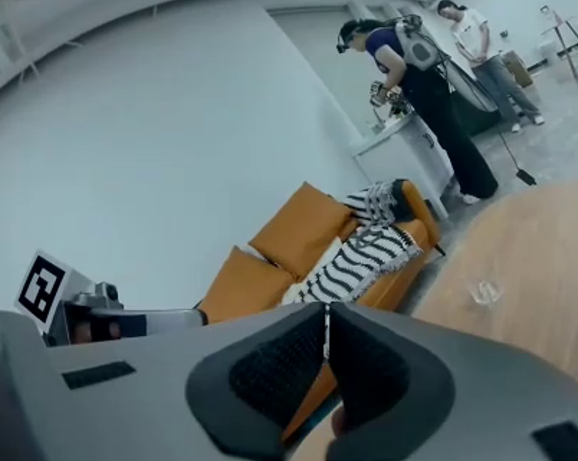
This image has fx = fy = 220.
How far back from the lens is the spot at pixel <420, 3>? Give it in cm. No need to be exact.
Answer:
240 cm.
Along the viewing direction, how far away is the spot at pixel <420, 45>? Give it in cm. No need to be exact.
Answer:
81 cm.
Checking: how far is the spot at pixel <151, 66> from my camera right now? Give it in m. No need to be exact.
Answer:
1.16 m.
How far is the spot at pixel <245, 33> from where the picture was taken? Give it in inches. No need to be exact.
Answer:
55 in.
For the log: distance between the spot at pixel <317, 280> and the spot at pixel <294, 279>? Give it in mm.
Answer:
122 mm.
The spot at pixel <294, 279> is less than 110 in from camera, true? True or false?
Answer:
True.
